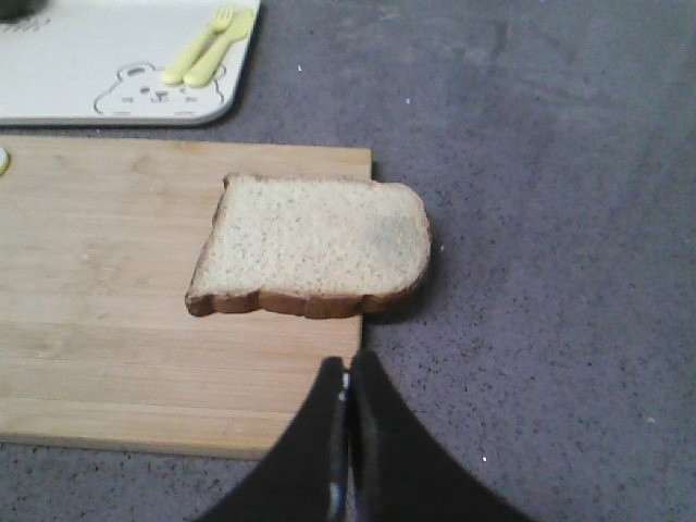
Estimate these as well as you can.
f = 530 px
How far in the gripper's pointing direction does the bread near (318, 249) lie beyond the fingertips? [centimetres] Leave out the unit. 20.4
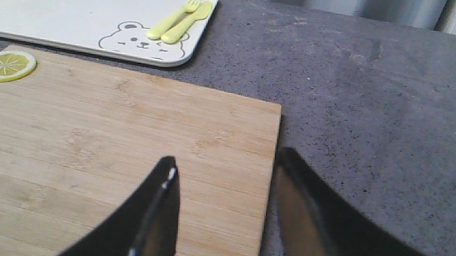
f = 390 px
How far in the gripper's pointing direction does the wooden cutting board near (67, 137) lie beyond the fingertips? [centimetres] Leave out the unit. 20.9
